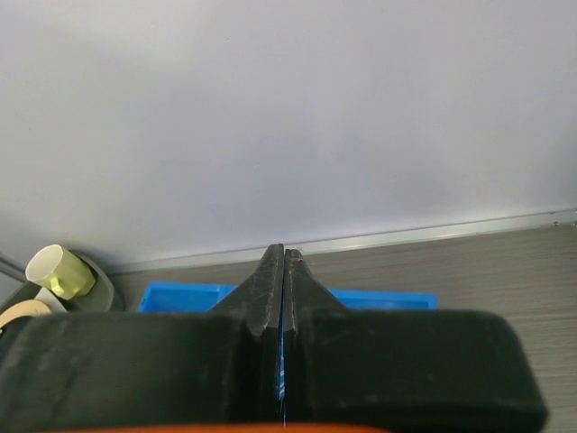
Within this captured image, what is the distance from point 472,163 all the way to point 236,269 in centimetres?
45.9

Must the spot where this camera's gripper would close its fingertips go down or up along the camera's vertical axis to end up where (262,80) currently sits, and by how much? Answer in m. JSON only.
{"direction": "up", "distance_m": 0.181}

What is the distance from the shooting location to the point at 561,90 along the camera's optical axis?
416 mm

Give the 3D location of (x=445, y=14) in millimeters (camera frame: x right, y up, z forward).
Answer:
(158, 204, 354)

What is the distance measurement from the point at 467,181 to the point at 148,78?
0.481m

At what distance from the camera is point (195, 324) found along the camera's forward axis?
3.4cm

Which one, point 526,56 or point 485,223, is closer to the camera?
point 526,56

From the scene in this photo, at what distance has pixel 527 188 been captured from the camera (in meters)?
0.557

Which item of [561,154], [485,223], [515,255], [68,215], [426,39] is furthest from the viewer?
[68,215]

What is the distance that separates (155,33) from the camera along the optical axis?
0.384 meters

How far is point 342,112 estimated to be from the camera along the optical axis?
455 mm

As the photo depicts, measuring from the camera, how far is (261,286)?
9.9 centimetres

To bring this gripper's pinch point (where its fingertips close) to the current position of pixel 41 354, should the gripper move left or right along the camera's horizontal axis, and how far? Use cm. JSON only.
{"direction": "left", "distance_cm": 2.0}

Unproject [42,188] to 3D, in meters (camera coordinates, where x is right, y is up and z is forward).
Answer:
(-0.426, 0.048, 0.603)

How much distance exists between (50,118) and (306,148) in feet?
1.173

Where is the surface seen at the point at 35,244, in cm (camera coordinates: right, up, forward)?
(-55.1, -6.1, 75.7)

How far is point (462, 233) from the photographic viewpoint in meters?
0.621

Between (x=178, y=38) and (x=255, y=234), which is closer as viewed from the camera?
(x=178, y=38)

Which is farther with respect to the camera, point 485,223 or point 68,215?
point 68,215

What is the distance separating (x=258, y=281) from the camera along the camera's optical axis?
10.4 centimetres

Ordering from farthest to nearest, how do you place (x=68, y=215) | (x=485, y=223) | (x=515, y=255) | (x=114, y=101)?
(x=68, y=215) → (x=485, y=223) → (x=515, y=255) → (x=114, y=101)

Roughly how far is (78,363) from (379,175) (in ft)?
1.784

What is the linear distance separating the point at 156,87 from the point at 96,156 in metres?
0.177

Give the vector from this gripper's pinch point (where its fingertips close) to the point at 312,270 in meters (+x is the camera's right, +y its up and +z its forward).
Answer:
(0.044, -0.082, 0.506)

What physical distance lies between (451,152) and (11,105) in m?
0.606

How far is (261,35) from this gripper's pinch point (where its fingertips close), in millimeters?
315

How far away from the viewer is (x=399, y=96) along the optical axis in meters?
0.433
